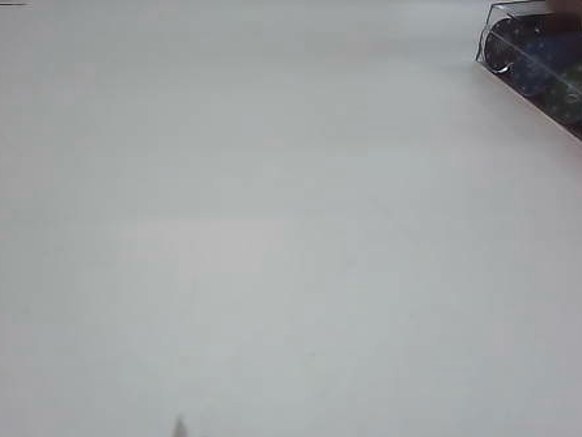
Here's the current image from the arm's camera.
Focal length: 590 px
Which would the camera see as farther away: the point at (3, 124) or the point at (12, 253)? the point at (3, 124)
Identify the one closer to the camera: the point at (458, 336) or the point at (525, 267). the point at (458, 336)
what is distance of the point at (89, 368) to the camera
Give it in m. 0.238 m
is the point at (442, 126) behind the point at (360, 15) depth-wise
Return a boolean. false
